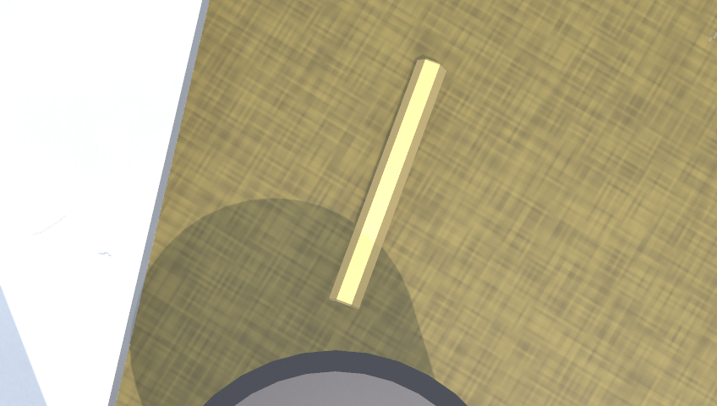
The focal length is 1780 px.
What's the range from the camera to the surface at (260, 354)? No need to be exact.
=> 43 centimeters
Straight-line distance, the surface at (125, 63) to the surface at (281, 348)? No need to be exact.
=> 8 centimeters
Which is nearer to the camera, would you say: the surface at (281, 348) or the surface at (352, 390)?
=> the surface at (352, 390)
